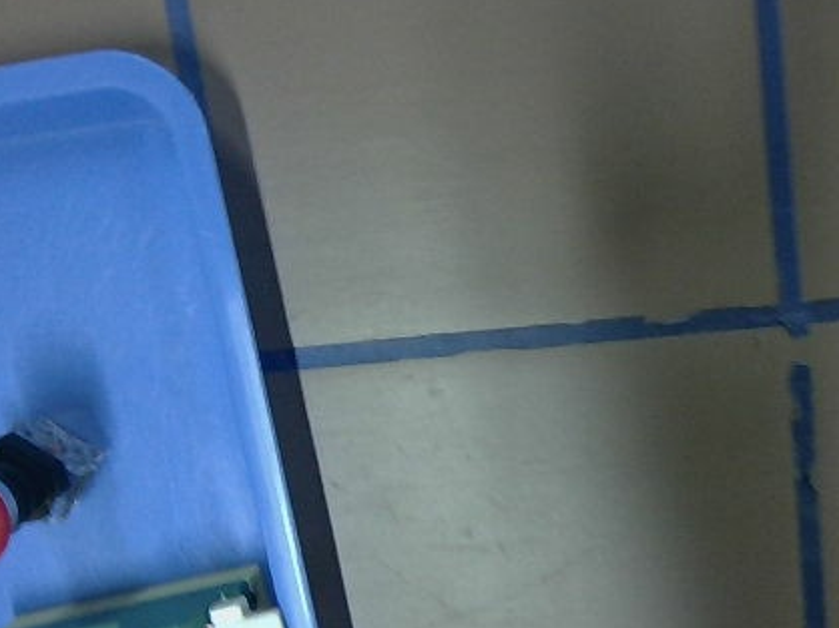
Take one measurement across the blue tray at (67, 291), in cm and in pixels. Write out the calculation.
Actual size ≈ 23.8 cm
Opposite edges: (107, 53), (107, 592)
Size in the image = 592 − 53 = 539 px
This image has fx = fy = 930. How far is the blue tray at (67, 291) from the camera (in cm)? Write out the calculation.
Depth = focal length × actual size ÷ size in the image = 930 × 23.8 ÷ 539 = 41.1 cm
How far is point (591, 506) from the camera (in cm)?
41.8
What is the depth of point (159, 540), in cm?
42.2
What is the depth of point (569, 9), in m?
0.38
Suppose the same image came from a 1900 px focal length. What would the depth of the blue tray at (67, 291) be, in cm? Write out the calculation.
Depth = focal length × actual size ÷ size in the image = 1900 × 23.8 ÷ 539 = 83.9 cm
